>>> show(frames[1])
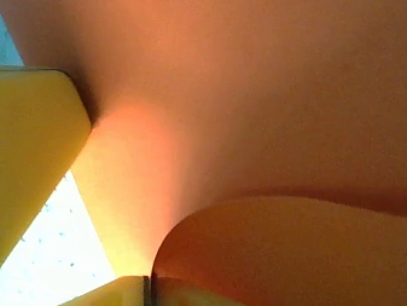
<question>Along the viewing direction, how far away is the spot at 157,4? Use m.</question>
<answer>0.072</answer>
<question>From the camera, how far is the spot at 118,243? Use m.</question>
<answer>0.111</answer>
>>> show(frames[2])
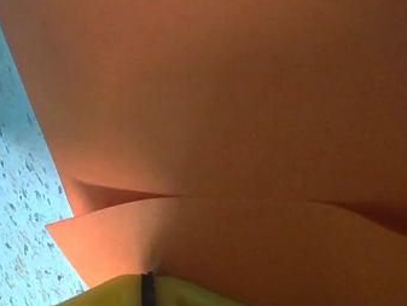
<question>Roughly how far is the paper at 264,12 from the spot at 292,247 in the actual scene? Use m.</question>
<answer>0.032</answer>
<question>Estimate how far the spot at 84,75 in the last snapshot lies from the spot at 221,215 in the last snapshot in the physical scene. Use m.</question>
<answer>0.036</answer>
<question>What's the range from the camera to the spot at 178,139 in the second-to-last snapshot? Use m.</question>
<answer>0.081</answer>
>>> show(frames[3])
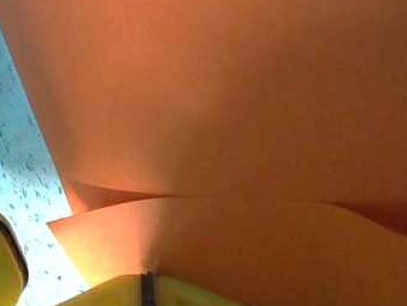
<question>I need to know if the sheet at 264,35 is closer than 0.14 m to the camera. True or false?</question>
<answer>True.</answer>
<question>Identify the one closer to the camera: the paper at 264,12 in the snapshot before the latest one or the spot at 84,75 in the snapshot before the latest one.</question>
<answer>paper at 264,12 in the snapshot before the latest one</answer>
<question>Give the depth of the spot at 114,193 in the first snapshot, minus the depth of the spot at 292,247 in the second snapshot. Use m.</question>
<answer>0.035</answer>
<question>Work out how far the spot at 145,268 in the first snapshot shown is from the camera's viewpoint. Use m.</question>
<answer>0.107</answer>
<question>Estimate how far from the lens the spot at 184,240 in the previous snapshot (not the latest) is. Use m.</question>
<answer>0.083</answer>
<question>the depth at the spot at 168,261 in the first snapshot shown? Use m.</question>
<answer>0.095</answer>
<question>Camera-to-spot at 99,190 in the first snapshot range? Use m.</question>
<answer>0.107</answer>
